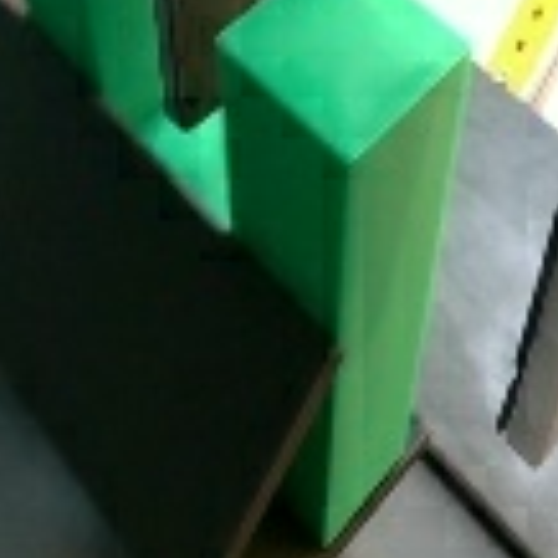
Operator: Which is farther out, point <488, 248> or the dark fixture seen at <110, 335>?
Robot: point <488, 248>
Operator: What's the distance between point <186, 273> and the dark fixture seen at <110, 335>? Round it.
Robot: 2 cm
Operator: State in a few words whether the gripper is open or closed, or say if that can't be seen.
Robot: Can't tell from this view.
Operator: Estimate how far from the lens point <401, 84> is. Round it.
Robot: 13 cm
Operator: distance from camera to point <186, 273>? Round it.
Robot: 16 cm
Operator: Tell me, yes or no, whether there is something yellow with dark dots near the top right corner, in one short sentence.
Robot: Yes, there is a yellow strip with dark dots near the top right corner.
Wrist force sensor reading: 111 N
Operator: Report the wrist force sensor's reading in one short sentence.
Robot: The wrist force sensor reads 111 N.
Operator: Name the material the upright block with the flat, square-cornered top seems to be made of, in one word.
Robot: Plastic
